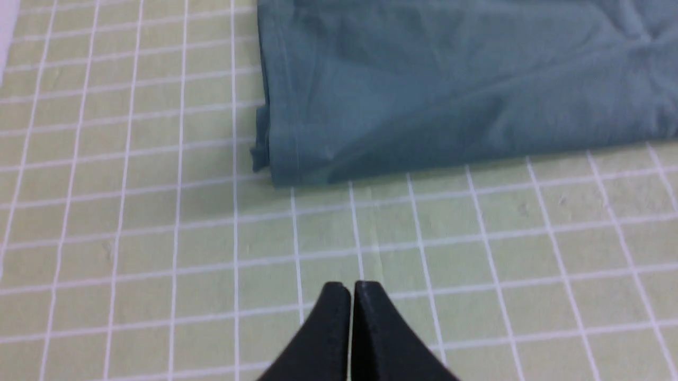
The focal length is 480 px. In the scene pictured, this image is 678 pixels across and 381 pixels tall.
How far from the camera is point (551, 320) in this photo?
333mm

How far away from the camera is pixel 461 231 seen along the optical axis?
36.6 cm

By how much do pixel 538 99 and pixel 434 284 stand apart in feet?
0.586

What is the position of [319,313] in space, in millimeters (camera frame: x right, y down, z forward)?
(-5, 24, 97)

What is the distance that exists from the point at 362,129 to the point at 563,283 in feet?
0.647

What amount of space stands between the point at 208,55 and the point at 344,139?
0.166 meters

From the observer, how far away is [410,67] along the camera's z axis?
43.1cm

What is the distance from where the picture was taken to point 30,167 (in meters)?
0.424

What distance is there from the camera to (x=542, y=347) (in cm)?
32.5

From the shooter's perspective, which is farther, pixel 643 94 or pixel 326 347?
pixel 643 94

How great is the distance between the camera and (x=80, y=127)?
438 mm

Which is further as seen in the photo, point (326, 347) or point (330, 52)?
point (330, 52)

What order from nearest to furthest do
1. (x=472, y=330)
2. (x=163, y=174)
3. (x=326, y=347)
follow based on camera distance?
(x=326, y=347) → (x=472, y=330) → (x=163, y=174)

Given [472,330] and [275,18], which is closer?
[472,330]

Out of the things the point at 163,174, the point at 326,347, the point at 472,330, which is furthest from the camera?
the point at 163,174

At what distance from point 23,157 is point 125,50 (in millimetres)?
138

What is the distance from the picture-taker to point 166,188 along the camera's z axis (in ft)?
1.324

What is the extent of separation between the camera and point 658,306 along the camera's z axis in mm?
331

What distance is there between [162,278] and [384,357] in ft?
1.069

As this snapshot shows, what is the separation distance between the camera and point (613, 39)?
1.313 feet

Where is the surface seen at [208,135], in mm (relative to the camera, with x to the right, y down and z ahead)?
(-118, -54, 423)

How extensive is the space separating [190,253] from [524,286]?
252 millimetres

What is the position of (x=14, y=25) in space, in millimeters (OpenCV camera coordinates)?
(-345, -181, 505)
